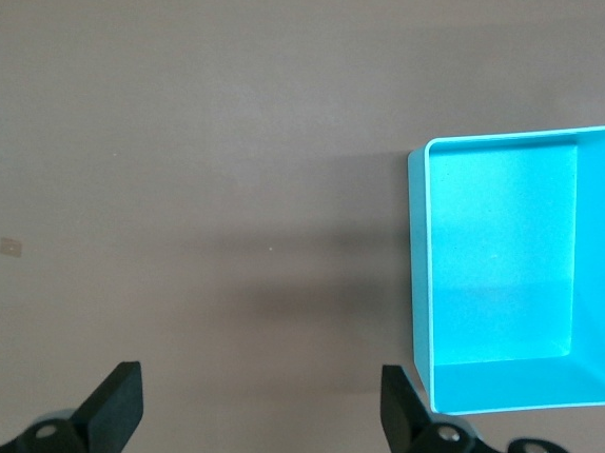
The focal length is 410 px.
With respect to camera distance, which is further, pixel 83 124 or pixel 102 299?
pixel 102 299

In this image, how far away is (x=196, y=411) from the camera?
58.3 cm

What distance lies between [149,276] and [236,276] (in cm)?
12.0

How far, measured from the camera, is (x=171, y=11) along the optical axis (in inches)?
19.89

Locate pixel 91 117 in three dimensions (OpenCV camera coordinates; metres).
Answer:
(-0.275, -0.142, 0.521)

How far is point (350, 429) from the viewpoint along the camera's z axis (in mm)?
591

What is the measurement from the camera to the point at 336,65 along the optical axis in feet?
1.70

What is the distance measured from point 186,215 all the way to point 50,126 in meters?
0.21

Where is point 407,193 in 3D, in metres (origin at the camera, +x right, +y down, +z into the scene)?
(0.138, -0.044, 0.543)

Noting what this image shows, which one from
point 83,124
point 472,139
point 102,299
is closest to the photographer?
point 472,139

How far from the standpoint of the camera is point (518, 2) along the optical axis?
513mm

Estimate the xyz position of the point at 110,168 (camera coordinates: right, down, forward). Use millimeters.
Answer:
(-254, -77, 531)

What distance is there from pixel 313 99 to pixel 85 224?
34.7cm

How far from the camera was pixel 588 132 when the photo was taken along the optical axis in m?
0.44

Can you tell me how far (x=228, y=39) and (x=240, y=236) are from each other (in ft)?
0.83

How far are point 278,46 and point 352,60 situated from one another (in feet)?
0.31

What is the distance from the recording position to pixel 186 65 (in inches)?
20.27

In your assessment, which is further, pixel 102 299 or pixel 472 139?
pixel 102 299

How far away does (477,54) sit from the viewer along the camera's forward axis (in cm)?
52.1

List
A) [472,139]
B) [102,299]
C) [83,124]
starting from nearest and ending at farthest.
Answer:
[472,139]
[83,124]
[102,299]

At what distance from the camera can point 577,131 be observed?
1.404 feet

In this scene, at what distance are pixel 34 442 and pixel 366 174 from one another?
481 mm
